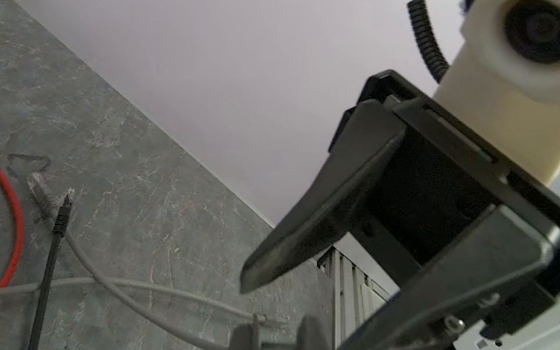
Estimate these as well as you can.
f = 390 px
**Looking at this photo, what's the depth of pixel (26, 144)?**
approximately 16 inches

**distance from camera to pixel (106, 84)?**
approximately 23 inches

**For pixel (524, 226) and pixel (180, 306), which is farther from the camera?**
pixel (180, 306)

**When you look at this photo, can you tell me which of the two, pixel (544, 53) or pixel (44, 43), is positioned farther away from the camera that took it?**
pixel (44, 43)

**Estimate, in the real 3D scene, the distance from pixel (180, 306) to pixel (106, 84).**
approximately 14 inches

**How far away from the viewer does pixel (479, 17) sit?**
approximately 4 inches

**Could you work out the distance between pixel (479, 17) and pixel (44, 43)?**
approximately 24 inches

